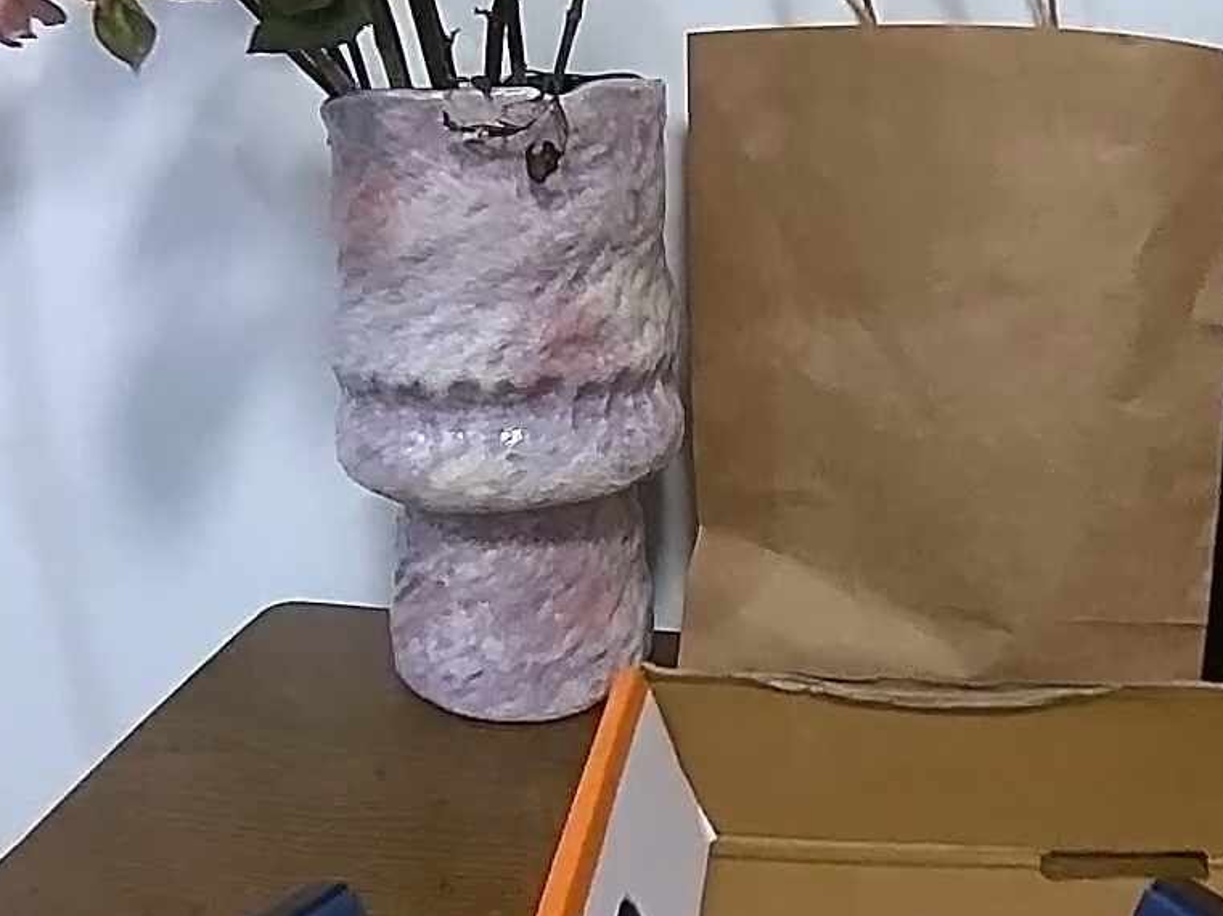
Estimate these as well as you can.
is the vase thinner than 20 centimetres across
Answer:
yes
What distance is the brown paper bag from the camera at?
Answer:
41.3 centimetres or so.
